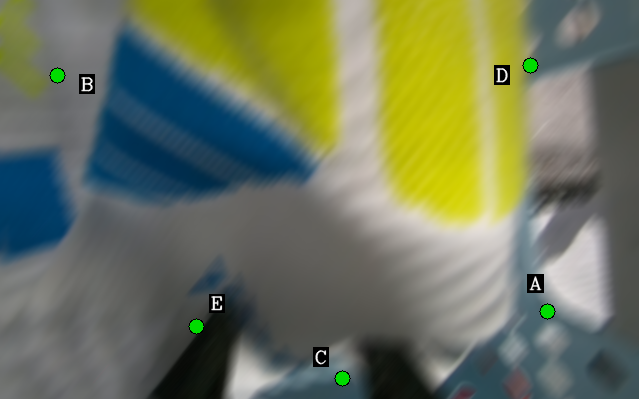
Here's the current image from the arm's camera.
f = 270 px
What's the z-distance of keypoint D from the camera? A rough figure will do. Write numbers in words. Nine centimetres.
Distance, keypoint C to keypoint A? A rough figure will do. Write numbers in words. Ten centimetres.
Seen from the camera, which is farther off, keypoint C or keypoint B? Keypoint C.
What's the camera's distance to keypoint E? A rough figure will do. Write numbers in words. Nine centimetres.
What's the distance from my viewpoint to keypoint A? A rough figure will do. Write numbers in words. Eleven centimetres.
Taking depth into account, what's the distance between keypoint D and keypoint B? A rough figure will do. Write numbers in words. Fifteen centimetres.
